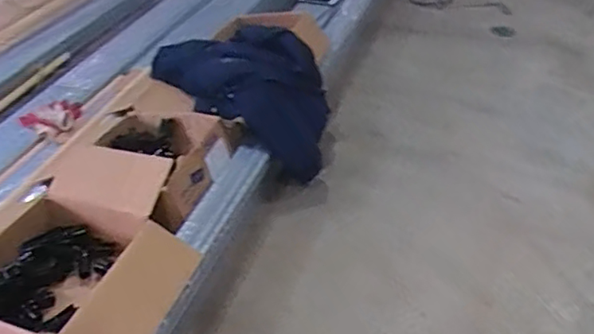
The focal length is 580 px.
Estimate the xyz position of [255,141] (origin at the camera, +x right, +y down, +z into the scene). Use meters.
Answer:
(-0.115, -0.069, 1.612)

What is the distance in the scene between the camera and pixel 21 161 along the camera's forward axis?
4.878 feet

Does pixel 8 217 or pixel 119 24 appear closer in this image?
pixel 8 217

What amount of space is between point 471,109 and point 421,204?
520 mm

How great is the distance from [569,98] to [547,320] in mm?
1084

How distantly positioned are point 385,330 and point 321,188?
502mm

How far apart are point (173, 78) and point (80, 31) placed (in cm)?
59.5

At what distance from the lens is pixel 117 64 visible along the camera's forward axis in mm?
2028

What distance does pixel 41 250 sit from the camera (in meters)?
1.196

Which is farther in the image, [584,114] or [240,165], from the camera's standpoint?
[584,114]

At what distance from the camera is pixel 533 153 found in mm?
1720

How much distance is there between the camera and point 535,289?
1.287 meters

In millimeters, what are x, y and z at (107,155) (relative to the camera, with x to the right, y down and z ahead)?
(-432, -26, 1337)

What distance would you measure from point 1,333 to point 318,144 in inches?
38.81

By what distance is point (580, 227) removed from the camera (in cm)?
142.1

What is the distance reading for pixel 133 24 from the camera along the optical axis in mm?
2456

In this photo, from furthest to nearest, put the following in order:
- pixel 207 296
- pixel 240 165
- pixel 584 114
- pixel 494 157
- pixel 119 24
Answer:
1. pixel 119 24
2. pixel 584 114
3. pixel 494 157
4. pixel 240 165
5. pixel 207 296

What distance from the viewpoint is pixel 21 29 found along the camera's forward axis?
1.934m

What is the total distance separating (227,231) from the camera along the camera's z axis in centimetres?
130.6

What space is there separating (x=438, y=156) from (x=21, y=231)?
1119 millimetres

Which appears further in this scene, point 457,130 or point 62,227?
point 457,130

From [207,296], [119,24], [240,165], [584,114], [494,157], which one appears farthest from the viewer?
[119,24]

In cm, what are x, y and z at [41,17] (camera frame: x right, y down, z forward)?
(-85.9, -50.4, 196.2)
